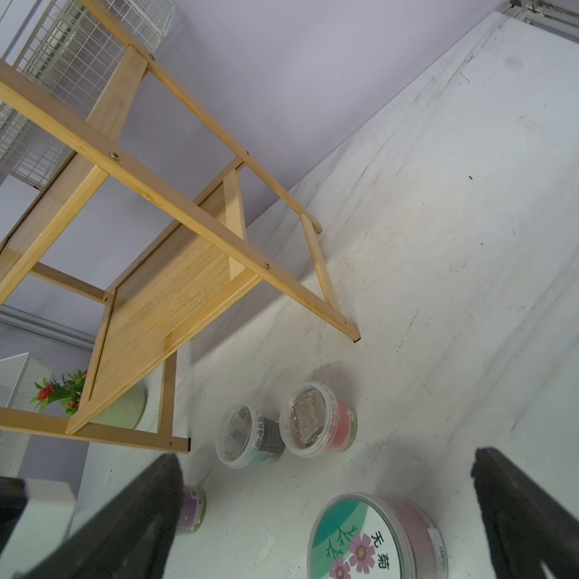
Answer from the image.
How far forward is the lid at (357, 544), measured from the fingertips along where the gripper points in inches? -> 2.8 in
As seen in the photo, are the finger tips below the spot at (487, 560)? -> no
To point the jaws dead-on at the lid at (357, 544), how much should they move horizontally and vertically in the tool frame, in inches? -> right by 0.9 in, down by 7.1 in
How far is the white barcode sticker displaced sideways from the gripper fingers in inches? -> right by 3.5 in
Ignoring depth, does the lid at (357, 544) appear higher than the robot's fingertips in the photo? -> no
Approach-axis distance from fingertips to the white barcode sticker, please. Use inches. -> 3.8 in
